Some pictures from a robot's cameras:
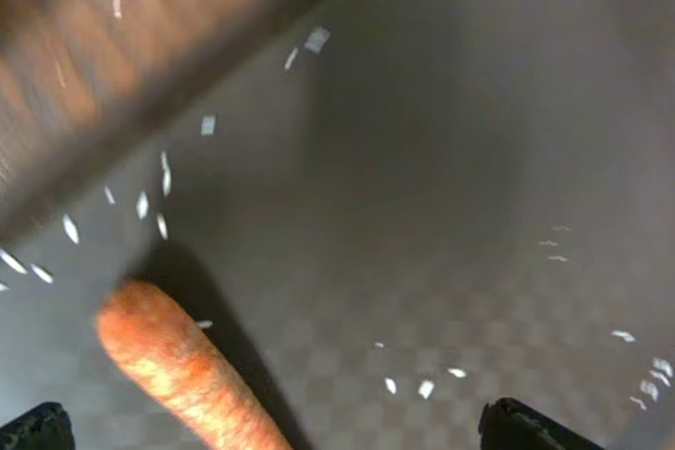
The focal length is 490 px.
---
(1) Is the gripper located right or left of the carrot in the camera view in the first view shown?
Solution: right
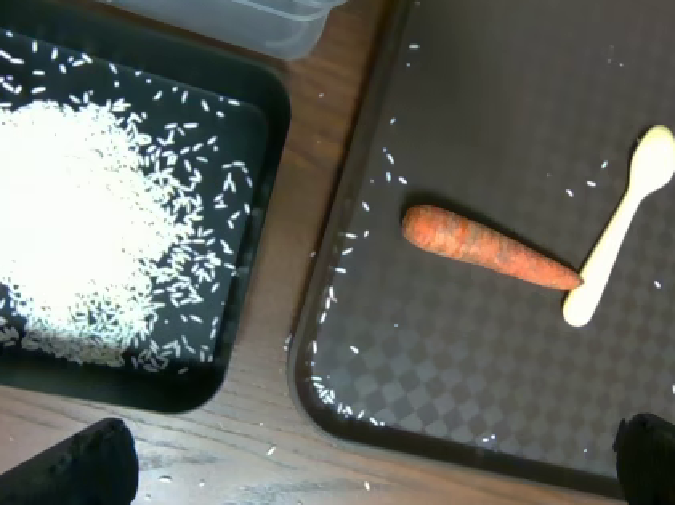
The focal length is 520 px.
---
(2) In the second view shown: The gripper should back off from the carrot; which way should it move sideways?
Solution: left
